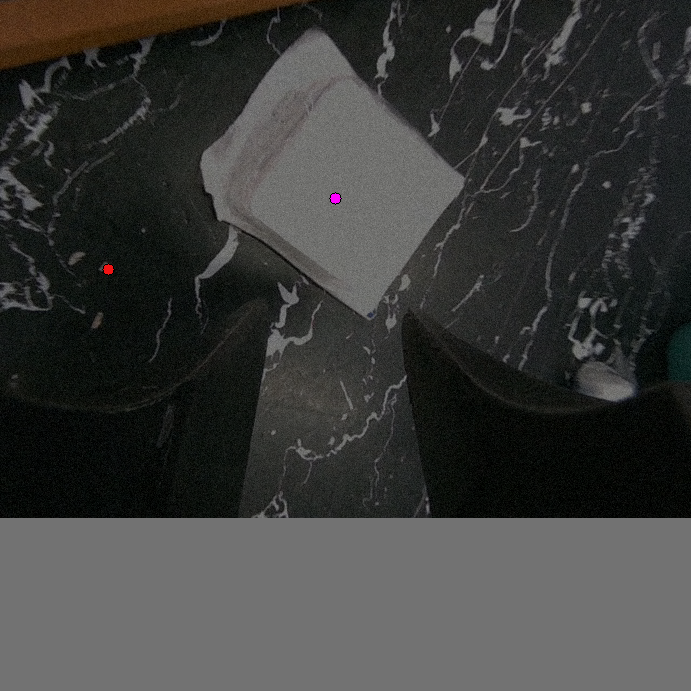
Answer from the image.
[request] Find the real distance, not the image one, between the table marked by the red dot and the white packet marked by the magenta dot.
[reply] 4.2 inches
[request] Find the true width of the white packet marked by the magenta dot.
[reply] 4.3 inches
